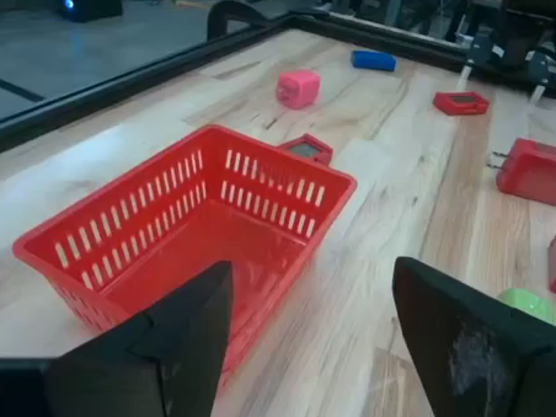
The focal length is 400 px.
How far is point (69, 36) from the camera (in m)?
2.176
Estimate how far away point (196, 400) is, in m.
0.074
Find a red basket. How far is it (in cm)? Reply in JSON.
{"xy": [225, 199], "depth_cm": 29.5}
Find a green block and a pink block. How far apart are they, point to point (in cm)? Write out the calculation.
Green block: pixel (520, 298), depth: about 22.8 cm
Pink block: pixel (299, 81), depth: about 43.4 cm
Difference in the image plane: about 22.4 cm
Depth difference = 43.4 - 22.8 = 20.6 cm
Straight-line distance = sqrt(difference in the image plane^2 + depth difference^2) = sqrt(22.4^2 + 20.6^2) = 30.4 cm
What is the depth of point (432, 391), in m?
0.086
